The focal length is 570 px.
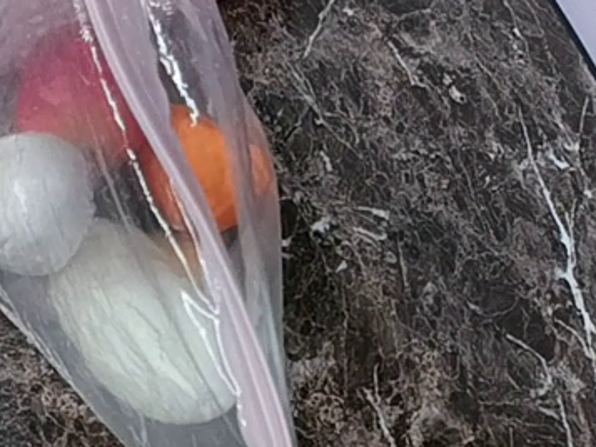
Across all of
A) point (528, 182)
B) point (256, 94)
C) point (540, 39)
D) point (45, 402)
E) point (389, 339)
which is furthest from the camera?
point (540, 39)

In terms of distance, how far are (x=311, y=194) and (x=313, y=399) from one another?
5.35 inches

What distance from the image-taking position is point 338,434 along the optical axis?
1.136ft

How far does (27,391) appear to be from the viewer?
30.9 cm

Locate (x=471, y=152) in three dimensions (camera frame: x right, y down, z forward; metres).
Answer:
(0.134, -0.056, 0.428)

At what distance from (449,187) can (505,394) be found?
157 mm

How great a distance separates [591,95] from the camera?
0.482 metres

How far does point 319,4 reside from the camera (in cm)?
43.5

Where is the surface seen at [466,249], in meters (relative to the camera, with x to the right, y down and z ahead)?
(0.123, 0.018, 0.404)

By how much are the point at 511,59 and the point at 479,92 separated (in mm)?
58

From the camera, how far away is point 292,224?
378mm

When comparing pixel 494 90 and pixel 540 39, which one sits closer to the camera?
pixel 494 90

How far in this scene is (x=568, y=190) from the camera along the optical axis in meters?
0.442

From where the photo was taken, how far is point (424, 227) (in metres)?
0.400

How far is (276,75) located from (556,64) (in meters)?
0.269

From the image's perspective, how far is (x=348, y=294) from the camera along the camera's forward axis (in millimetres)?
374

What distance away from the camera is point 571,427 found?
386 millimetres

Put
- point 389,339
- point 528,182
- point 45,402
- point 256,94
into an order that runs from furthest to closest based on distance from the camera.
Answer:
1. point 528,182
2. point 256,94
3. point 389,339
4. point 45,402

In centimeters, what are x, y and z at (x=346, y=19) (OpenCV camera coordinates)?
(3.9, -16.3, 43.6)

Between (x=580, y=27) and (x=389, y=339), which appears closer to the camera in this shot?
(x=389, y=339)

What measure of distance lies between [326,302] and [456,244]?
108mm

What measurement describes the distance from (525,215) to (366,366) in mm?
177

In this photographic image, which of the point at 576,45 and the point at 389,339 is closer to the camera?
the point at 389,339
